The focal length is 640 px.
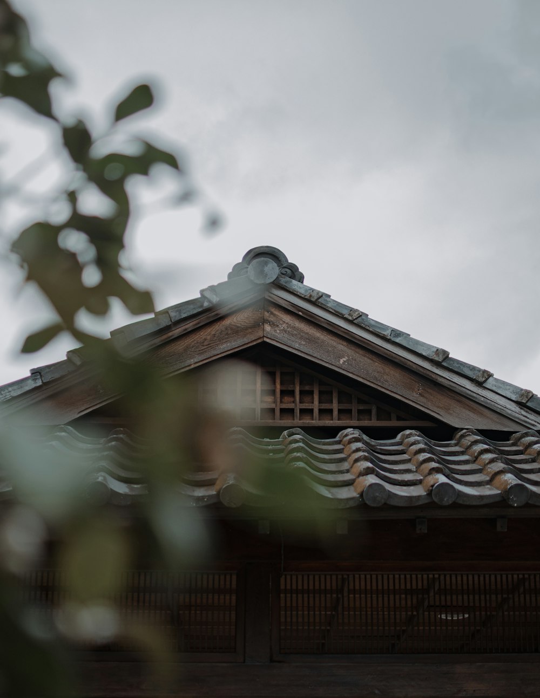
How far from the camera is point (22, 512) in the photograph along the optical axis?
3.34 feet

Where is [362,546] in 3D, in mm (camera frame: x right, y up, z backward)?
(500, -1072, -3473)

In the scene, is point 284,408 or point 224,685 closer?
point 224,685

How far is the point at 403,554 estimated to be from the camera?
11.5 ft

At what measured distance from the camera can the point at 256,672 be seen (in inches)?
134

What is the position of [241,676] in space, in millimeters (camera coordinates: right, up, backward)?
(-153, -1739, -3395)

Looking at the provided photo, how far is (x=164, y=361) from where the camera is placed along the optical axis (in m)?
4.46

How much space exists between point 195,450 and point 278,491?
200 millimetres

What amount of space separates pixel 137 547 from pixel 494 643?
2049mm

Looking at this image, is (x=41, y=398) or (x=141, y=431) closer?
(x=141, y=431)

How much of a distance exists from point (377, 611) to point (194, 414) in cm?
286

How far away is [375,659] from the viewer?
137 inches

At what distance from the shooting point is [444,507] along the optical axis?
9.75 ft

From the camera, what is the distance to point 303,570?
3.54 meters

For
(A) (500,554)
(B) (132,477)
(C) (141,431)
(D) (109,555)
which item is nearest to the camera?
(D) (109,555)

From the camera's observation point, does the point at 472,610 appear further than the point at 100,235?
Yes

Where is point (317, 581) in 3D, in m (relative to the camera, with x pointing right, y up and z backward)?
(0.27, -1.29, -3.55)

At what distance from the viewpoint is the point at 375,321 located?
181 inches

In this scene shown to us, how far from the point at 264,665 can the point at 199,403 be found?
2.38m

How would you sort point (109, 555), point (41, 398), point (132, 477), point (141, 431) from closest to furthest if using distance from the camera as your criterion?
point (109, 555)
point (141, 431)
point (132, 477)
point (41, 398)

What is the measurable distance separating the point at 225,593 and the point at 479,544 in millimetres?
1427

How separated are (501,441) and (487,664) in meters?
1.43

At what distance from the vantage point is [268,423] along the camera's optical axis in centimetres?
443
